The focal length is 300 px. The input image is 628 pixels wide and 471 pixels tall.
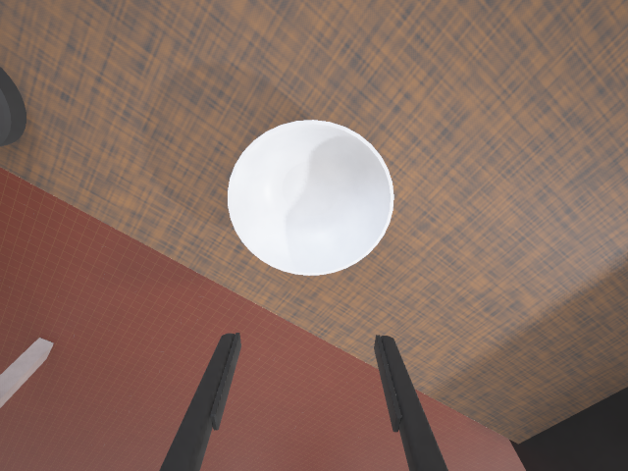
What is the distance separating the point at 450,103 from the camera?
28.6 cm

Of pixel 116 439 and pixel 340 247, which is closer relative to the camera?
pixel 340 247

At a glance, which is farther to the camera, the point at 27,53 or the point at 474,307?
the point at 474,307

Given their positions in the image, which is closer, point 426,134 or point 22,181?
point 426,134

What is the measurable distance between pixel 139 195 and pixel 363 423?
171.8 centimetres

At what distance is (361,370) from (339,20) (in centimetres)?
142.4

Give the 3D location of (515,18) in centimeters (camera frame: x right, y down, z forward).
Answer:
(17.3, -18.6, 25.5)

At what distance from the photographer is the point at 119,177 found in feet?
1.041

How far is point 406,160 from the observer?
0.311m

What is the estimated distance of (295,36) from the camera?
0.260 metres

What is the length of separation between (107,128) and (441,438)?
2.076 meters

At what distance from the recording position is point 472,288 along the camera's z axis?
1.285 ft

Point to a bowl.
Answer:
(310, 197)

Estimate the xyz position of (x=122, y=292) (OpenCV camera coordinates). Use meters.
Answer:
(-0.758, 0.227, 1.174)

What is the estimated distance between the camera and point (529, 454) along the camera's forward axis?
546 mm

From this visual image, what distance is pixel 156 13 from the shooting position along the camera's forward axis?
251mm

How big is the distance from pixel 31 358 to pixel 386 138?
5.376 ft

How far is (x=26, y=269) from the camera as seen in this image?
1119 mm
